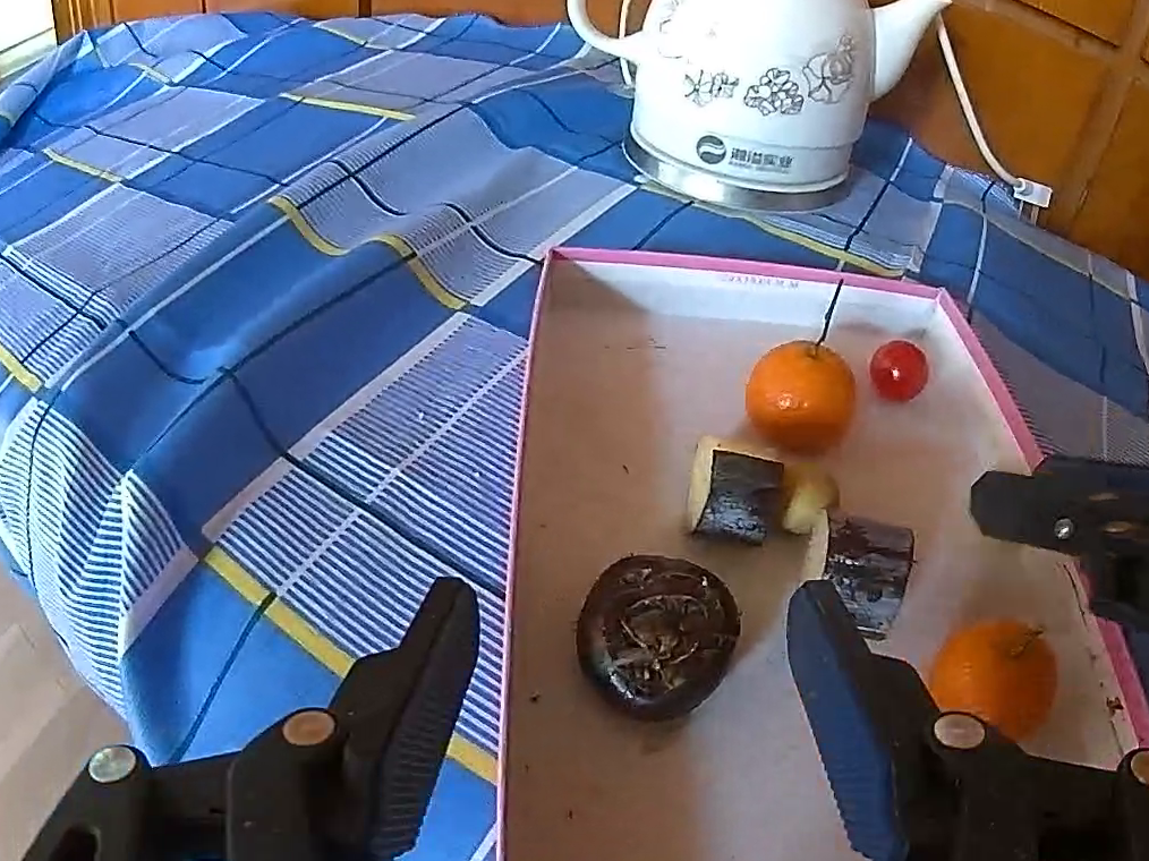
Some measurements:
1. Measure the width of the dark round fruit @ (660,634) from the image.
approximately 0.042m
2. quick check: the white ceramic kettle @ (750,74) or the dark round fruit @ (660,634) closer to cam?
the dark round fruit
3. Estimate the camera's range to the small red fruit @ (900,371).
approximately 0.271m
4. How far is it from the white ceramic kettle @ (750,74) over to the dark round fruit @ (660,634)?
approximately 0.304m
